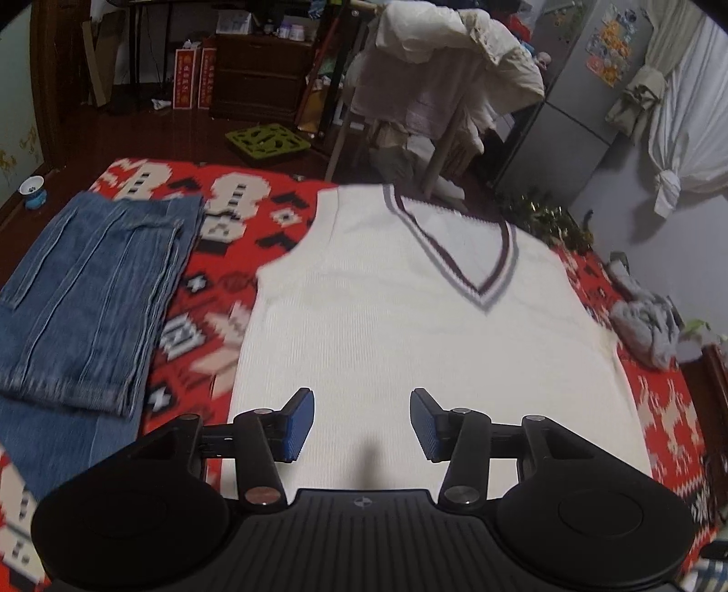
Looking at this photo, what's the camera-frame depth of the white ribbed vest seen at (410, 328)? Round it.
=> 28 cm
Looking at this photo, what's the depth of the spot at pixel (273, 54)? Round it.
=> 118 cm
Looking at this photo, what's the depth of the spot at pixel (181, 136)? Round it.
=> 125 cm
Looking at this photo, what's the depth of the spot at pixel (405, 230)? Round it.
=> 36 cm
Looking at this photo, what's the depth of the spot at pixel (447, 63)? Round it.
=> 68 cm
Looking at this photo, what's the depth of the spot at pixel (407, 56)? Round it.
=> 65 cm
